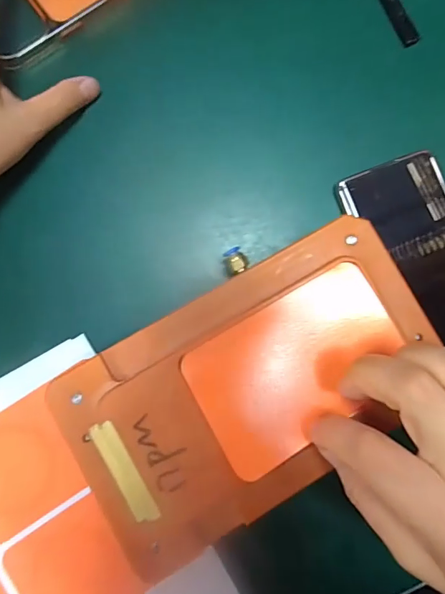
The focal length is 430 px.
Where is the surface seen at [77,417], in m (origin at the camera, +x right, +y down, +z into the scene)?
(-0.075, 0.060, 0.232)

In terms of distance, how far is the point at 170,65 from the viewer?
16.48 inches

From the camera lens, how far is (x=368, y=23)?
1.257 feet

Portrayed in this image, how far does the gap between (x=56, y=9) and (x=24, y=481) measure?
31.6 cm

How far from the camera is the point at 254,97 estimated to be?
0.45 meters

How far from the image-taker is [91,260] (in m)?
0.42

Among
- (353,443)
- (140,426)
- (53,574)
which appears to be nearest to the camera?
(353,443)

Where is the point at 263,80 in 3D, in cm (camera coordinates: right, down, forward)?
(4.5, -23.8, 43.9)

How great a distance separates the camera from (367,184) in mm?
450

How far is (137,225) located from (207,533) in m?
0.31

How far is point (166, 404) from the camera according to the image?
0.23m

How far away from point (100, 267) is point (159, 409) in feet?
0.78

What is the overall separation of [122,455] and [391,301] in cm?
16.3

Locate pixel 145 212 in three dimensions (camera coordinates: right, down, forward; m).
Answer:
(-0.085, -0.096, 0.466)

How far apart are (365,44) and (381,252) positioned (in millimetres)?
282

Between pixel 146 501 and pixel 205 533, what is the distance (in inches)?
1.45

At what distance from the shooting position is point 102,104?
40.7 cm

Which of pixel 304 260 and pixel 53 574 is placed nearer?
pixel 304 260

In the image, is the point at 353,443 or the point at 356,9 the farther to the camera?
the point at 356,9

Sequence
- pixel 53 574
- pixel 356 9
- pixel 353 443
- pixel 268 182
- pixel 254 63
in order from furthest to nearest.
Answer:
pixel 268 182 → pixel 254 63 → pixel 356 9 → pixel 53 574 → pixel 353 443

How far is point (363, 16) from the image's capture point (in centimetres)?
38.2

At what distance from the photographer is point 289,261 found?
0.23m

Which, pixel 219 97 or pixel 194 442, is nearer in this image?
pixel 194 442
